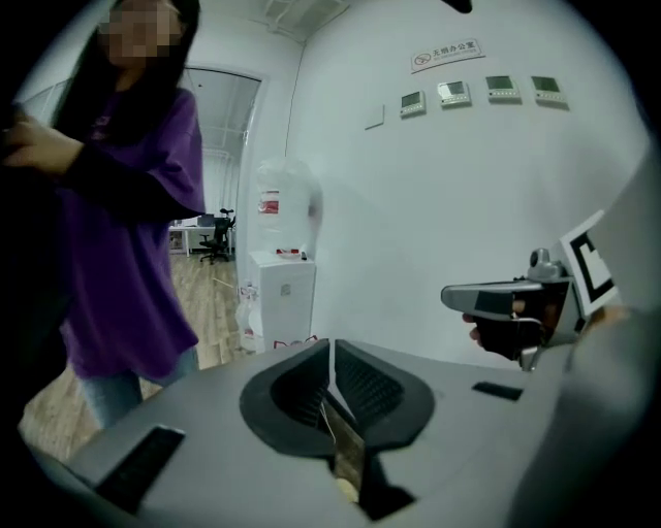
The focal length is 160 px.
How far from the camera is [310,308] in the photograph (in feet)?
2.78

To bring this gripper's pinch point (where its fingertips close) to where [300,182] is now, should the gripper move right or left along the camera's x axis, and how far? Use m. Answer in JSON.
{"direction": "left", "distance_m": 0.146}

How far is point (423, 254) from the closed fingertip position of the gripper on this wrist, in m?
0.38

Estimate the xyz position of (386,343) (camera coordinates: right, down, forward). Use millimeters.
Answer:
(197, 284, 499)

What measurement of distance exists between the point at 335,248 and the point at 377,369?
2.045ft

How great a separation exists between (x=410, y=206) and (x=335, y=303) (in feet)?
1.65

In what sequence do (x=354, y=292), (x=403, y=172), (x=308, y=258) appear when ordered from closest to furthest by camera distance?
(x=403, y=172), (x=354, y=292), (x=308, y=258)

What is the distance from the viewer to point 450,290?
0.447ft

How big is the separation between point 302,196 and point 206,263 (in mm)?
3473

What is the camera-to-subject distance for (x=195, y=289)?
185.1 centimetres

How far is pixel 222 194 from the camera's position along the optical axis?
11.424 ft

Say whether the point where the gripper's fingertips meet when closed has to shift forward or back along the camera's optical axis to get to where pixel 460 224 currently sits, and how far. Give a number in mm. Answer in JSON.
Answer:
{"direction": "forward", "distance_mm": 200}

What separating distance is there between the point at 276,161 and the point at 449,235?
677mm

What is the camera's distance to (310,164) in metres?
0.78

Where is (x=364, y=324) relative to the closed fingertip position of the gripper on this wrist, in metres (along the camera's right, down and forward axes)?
(0.121, 0.182, 0.466)

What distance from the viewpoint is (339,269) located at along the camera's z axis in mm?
666

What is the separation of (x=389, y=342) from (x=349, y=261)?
1.106 ft

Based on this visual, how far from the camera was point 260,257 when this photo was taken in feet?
2.32

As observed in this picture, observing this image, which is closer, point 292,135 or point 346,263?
point 346,263

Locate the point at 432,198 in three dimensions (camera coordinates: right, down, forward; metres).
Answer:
(0.269, -0.174, 0.355)

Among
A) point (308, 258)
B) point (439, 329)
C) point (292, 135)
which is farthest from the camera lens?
point (292, 135)

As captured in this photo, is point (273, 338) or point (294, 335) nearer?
point (273, 338)

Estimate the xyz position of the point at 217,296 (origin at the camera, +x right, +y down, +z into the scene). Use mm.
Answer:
(-1516, 438, 1799)

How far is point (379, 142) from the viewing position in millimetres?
449

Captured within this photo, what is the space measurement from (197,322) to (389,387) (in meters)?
1.91

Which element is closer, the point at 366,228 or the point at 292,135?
the point at 366,228

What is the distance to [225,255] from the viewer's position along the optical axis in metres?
3.45
